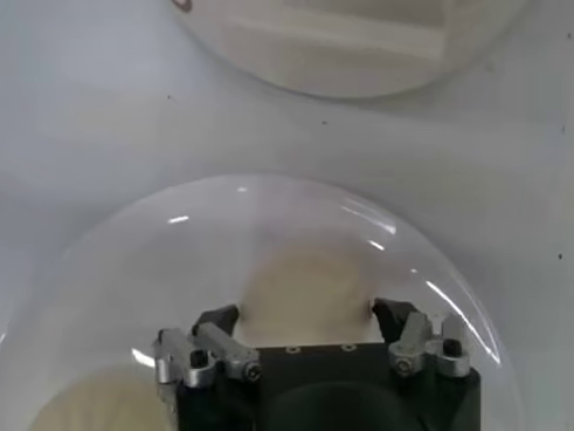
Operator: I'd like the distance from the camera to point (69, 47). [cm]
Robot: 27.6 cm
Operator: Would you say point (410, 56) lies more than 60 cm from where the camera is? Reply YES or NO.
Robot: NO
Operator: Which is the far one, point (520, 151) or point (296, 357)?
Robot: point (520, 151)
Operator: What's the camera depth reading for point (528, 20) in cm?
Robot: 30.5 cm
